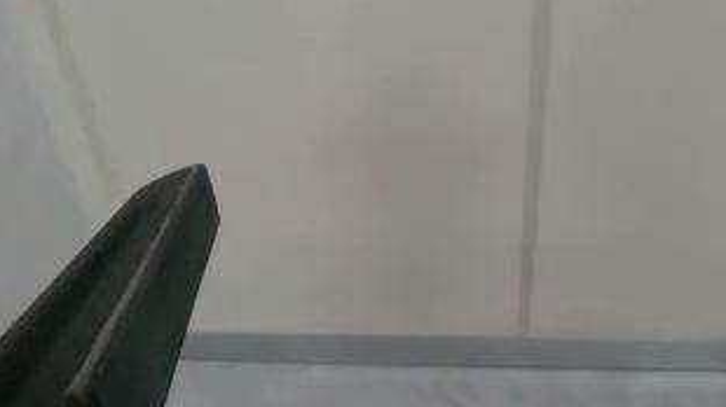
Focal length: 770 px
The camera's distance to pixel (364,405) is greater than its distance to pixel (134,141) by 19.1 cm.
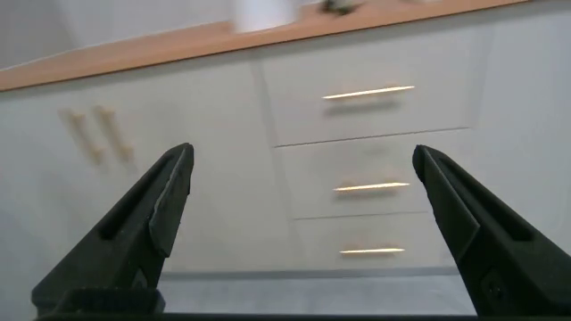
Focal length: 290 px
The camera's distance to pixel (341,253) is greater than its distance to pixel (330,184) by 13.8 cm.
